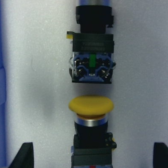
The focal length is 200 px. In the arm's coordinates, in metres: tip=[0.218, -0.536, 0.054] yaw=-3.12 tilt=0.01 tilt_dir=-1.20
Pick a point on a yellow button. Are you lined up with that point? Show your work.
Yellow button: pixel (91, 106)
Going straight down, the gripper lands at: (94, 142)
Error right in the picture ≈ -0.002 m
Error up in the picture ≈ 0.031 m
Picture right, in the arm's axes = (cos(yaw), sin(yaw)) = (cos(-3.12), sin(-3.12)) = (-1.000, -0.022)
Picture up, in the arm's axes = (-sin(yaw), cos(yaw)) = (0.022, -1.000)
Move = error right × picture right + error up × picture up = -0.002 × (-1.000, -0.022) + 0.031 × (0.022, -1.000) = (0.003, -0.031) m
New position = tip + move = (0.218, -0.536) + (0.003, -0.031) = (0.221, -0.567) m
Distance to move = √(0.003² + (-0.031)²) = 0.031 m
Lined up (within 0.02 m)? 0.031 ≥ 0.02, so no
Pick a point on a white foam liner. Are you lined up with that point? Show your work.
White foam liner: pixel (147, 80)
Going straight down, the gripper lands at: (94, 142)
Error right in the picture ≈ 0.052 m
Error up in the picture ≈ 0.049 m
Picture right, in the arm's axes = (cos(yaw), sin(yaw)) = (cos(-3.12), sin(-3.12)) = (-1.000, -0.022)
Picture up, in the arm's axes = (-sin(yaw), cos(yaw)) = (0.022, -1.000)
Move = error right × picture right + error up × picture up = 0.052 × (-1.000, -0.022) + 0.049 × (0.022, -1.000) = (-0.051, -0.050) m
New position = tip + move = (0.218, -0.536) + (-0.051, -0.050) = (0.167, -0.586) m
Distance to move = √((-0.051)² + (-0.050)²) = 0.071 m
Lined up (within 0.02 m)? 0.071 ≥ 0.02, so no
